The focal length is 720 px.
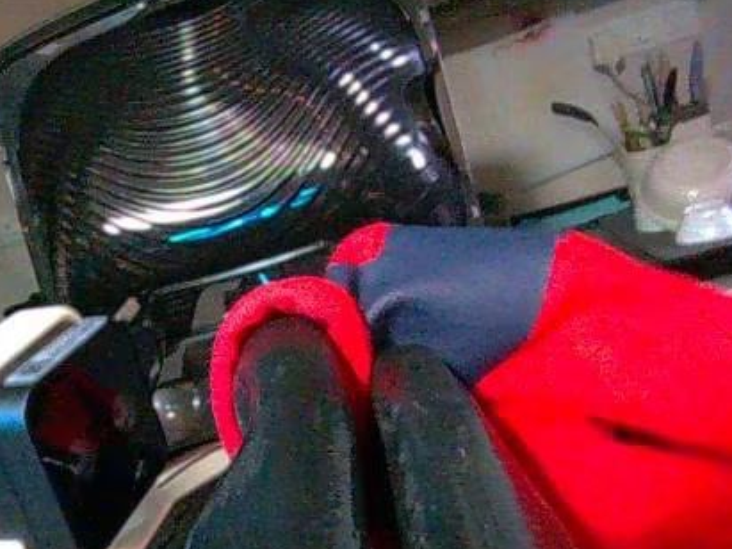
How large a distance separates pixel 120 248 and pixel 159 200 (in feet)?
0.213

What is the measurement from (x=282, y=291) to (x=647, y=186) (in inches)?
31.70

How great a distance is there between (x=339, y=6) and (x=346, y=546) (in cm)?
68.8

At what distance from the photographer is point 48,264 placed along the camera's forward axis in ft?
2.421

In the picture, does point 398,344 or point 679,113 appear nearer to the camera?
point 398,344

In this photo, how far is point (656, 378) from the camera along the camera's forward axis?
9.7cm

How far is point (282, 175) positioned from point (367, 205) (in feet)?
0.285

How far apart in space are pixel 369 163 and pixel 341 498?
0.616m

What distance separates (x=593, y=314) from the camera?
0.333ft

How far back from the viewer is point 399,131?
67.3 cm

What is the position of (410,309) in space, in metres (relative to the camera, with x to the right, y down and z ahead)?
(0.006, 0.005, 0.102)

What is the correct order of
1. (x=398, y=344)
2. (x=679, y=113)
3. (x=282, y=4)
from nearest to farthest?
1. (x=398, y=344)
2. (x=282, y=4)
3. (x=679, y=113)

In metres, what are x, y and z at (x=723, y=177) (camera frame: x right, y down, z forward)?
(0.363, -0.098, 0.779)

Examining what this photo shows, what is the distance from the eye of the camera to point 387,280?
0.349 ft

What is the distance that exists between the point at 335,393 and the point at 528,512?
0.076ft

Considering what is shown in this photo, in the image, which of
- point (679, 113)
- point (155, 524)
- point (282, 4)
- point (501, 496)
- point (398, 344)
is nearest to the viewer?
point (501, 496)

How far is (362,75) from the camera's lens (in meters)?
0.682

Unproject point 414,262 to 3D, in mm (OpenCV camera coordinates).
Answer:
(7, -2, 109)

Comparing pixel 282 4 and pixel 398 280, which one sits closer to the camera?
pixel 398 280

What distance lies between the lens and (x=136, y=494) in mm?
142

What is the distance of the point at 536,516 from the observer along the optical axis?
0.213ft

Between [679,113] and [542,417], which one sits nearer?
[542,417]

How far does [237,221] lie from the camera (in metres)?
0.691
